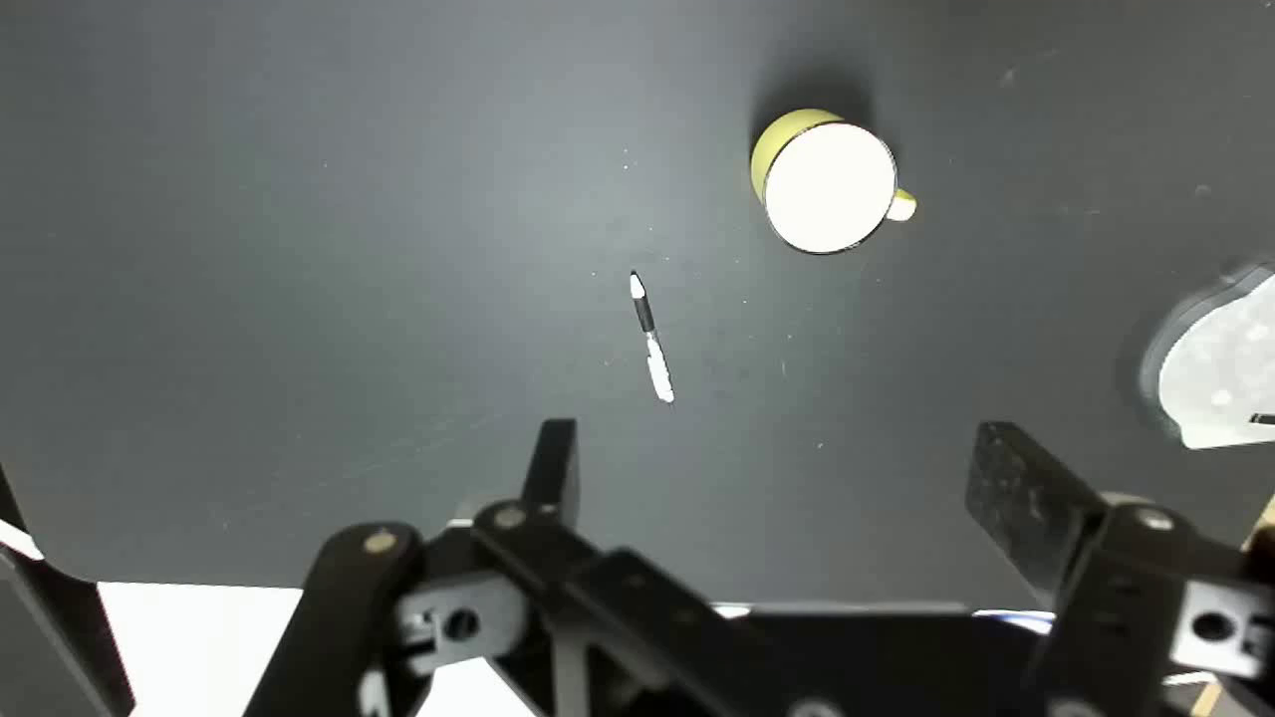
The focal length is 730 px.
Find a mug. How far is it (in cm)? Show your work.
Position in the image: (825, 175)
Endpoints: (793, 111), (858, 242)
Size in pixels = √((858 − 793)² + (242 − 111)²) = 146 px
Actual size ≈ 11.1 cm
Distance = focal length × actual size ÷ size in pixels = 730 × 11.1 ÷ 146 = 55.5 cm
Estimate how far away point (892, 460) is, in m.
0.746
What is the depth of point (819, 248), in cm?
54.0
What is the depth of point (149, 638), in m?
0.822
